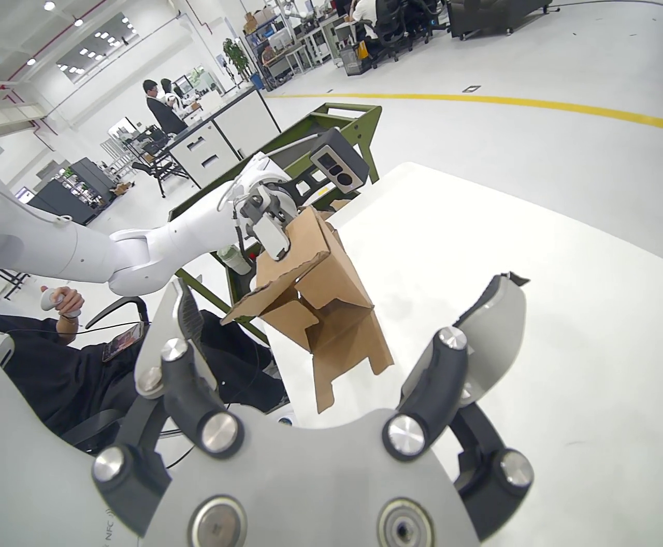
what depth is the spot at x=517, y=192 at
50.6 inches
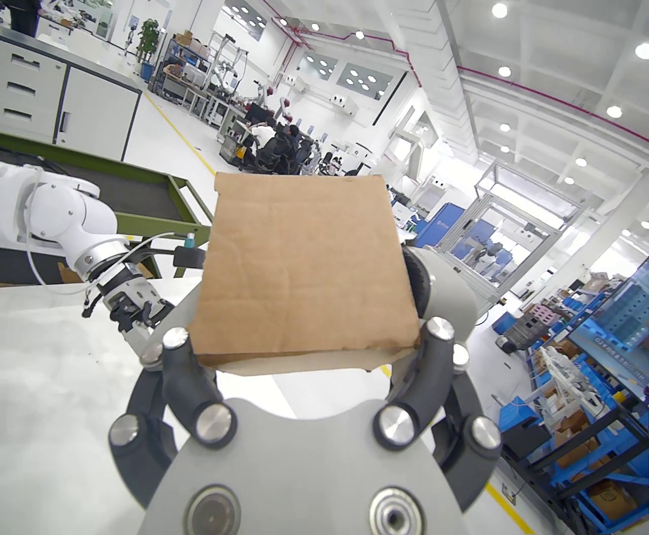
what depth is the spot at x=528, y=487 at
64.7 inches
